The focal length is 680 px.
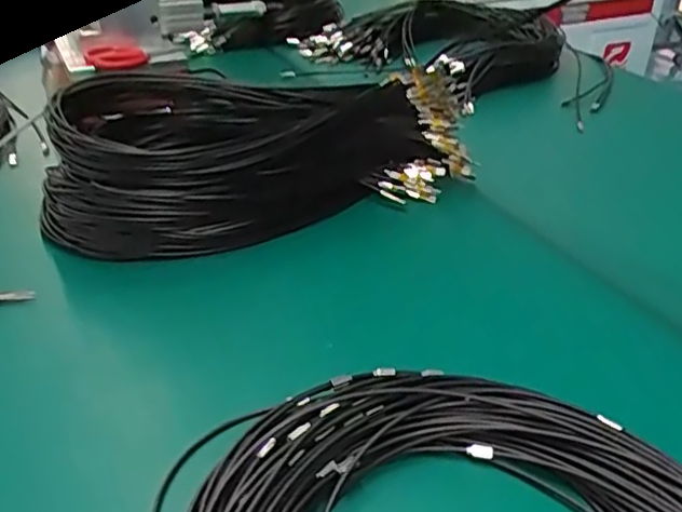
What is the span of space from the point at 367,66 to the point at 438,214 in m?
0.565

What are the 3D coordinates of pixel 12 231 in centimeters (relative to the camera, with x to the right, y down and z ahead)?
(-36.7, -2.7, 75.8)

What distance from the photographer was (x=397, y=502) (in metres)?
0.446

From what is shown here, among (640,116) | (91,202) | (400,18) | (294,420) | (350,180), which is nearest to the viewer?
(294,420)

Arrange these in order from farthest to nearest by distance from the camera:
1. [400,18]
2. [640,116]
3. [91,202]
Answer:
[400,18] > [640,116] > [91,202]

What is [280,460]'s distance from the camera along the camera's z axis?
16.70 inches

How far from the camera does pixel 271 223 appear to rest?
743mm

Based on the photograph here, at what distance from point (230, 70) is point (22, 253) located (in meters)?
0.483

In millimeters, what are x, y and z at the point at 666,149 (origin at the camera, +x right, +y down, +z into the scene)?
(615, -201, 1284)

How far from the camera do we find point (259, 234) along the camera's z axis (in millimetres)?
730

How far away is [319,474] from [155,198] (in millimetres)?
348

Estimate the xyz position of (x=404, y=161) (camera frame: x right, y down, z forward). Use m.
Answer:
(0.077, -0.115, 0.826)

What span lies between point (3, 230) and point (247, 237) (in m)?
0.282

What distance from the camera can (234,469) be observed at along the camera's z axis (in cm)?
42.3

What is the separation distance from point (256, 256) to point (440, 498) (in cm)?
36.9

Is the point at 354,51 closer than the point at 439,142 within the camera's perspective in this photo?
No

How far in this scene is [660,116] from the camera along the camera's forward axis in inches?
50.16

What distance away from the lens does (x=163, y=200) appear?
0.669 metres

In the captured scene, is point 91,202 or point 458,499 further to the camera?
point 91,202

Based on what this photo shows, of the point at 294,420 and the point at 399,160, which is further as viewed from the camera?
the point at 399,160

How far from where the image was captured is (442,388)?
48.2cm

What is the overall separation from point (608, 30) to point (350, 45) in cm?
119.6

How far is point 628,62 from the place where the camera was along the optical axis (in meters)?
2.212
